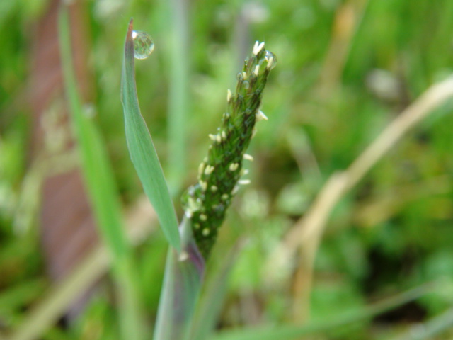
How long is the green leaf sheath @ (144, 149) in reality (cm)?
Around 3.2 centimetres

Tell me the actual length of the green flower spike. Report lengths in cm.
Around 2.9 centimetres

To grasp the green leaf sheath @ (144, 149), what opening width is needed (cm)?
Around 0.3 centimetres

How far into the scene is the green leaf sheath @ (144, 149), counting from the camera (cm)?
Around 10.5 centimetres

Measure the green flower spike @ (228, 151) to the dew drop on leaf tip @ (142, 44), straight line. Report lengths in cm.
Around 2.0 centimetres

